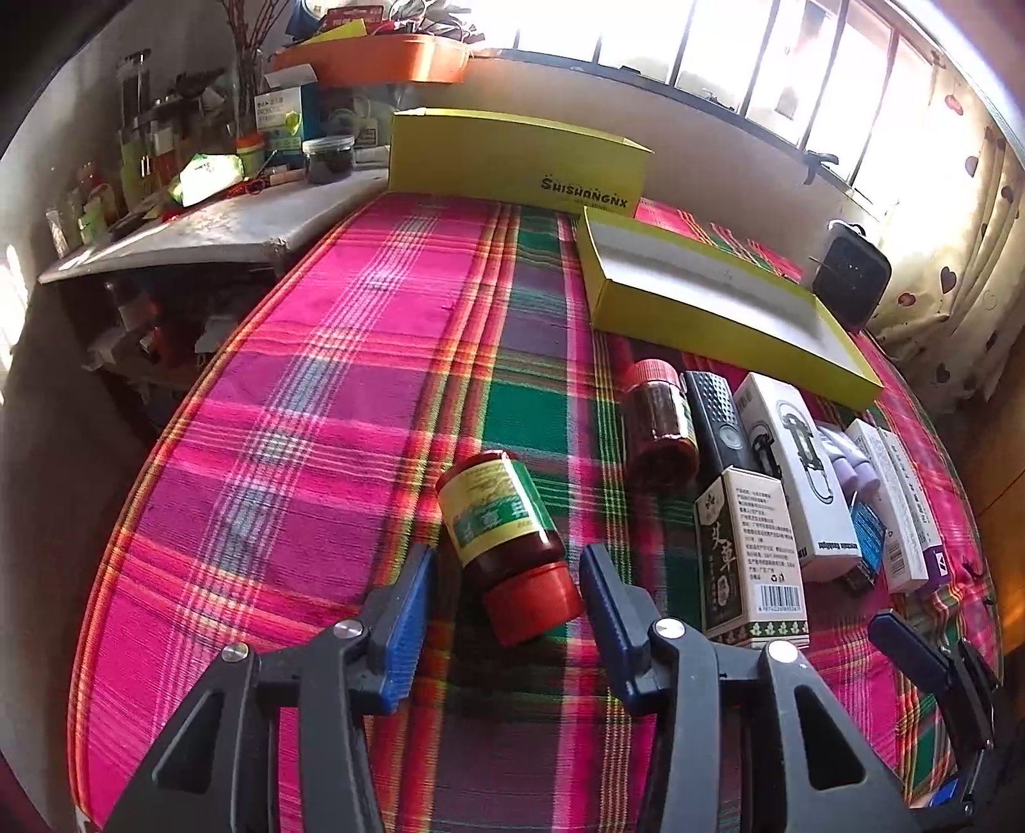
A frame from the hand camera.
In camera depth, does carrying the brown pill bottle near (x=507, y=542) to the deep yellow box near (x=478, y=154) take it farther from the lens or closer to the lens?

farther

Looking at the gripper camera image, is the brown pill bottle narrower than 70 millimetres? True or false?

true

